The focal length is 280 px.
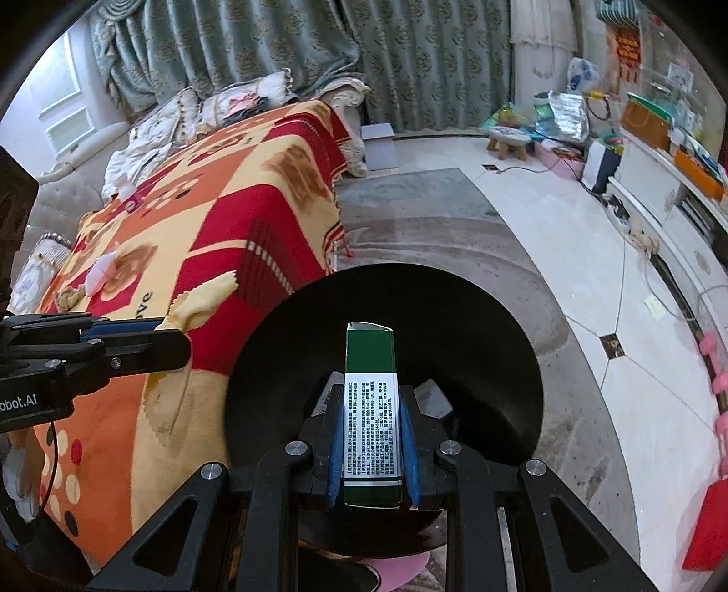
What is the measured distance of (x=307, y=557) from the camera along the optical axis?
15.6 centimetres

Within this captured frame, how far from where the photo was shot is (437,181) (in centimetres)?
116.2

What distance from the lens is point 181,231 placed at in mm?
293

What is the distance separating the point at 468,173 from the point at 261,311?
4.442ft

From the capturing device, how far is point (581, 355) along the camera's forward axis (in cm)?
60.0

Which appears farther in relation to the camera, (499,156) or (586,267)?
(499,156)

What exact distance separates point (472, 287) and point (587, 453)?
624mm

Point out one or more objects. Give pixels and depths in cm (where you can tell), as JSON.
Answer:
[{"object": "cloth", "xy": [205, 301], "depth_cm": 11.7}, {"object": "patterned blanket", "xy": [182, 237], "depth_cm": 28.2}, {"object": "pink wrapper", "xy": [103, 273]}, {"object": "small bottle", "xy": [130, 201]}, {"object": "crumpled paper", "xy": [68, 296]}]

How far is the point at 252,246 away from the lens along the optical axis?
0.835 feet

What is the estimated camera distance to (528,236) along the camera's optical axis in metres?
0.88

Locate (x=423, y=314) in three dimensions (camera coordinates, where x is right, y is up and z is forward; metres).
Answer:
(0.048, 0.008, 0.235)

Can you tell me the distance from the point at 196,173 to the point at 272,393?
1.751ft

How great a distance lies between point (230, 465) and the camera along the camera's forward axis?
0.484 feet

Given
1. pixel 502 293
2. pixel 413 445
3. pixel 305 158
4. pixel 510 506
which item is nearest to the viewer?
pixel 510 506

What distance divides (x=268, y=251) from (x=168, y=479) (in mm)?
232

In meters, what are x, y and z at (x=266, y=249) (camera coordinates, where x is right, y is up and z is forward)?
(-0.104, 0.077, 0.273)

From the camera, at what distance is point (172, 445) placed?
0.452 feet

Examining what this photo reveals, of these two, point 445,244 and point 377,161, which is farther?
point 377,161
